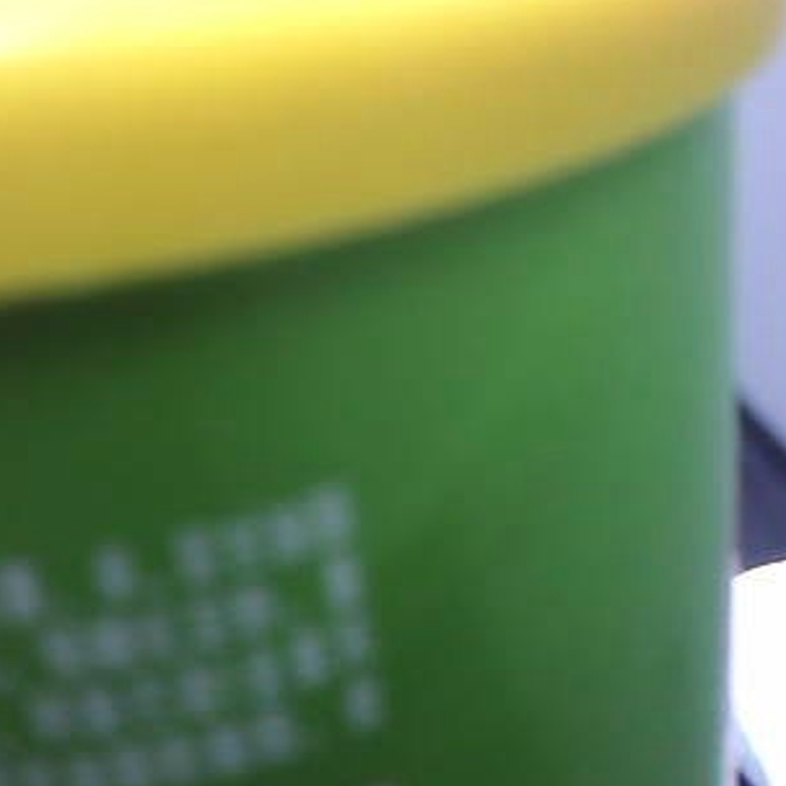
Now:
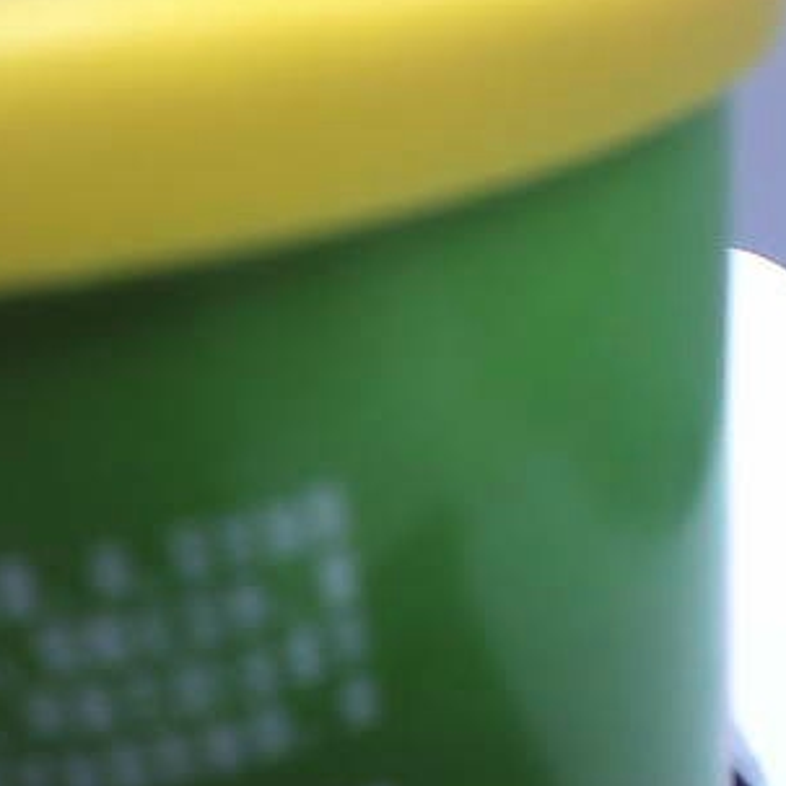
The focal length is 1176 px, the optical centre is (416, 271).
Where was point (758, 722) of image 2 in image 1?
out of view
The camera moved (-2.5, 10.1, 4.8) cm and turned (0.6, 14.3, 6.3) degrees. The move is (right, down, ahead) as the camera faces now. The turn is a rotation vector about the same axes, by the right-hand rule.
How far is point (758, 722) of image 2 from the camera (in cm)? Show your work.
Match in image 1: out of view, so can't triangulate
Depth by eye: about 26.5 cm
